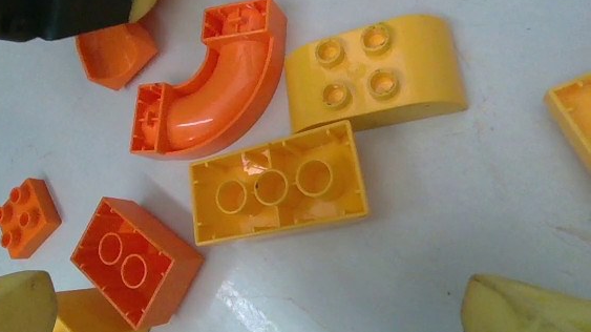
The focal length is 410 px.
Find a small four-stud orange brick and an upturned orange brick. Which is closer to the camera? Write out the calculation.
Small four-stud orange brick: at (27, 216), depth ≈ 21.6 cm
Upturned orange brick: at (136, 262), depth ≈ 16.8 cm
Comparison: 16.8 < 21.6
Answer: upturned orange brick
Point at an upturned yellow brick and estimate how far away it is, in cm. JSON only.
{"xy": [278, 183], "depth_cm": 14.7}
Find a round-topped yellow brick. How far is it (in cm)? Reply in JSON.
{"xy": [378, 73], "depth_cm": 13.4}
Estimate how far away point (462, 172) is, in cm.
13.7
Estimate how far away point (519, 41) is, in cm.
13.7
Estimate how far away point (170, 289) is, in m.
0.160
